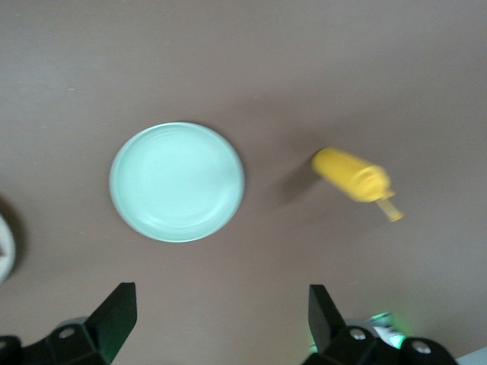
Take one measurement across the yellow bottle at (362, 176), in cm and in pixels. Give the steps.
True span ≈ 5.2 cm
Endpoints: (351, 197), (370, 164)
Span in the image = √((370 − 351)² + (197 − 164)²) = 38 px
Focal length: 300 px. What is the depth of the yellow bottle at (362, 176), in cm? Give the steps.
Depth = focal length × true span ÷ span in the image = 300 × 5.2 ÷ 38 = 41.1 cm
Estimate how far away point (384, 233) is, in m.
0.60
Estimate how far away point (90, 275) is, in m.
0.51
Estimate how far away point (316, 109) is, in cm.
48.7
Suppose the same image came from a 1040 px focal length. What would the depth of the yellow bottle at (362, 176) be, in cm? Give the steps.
Depth = focal length × true span ÷ span in the image = 1040 × 5.2 ÷ 38 = 142.3 cm
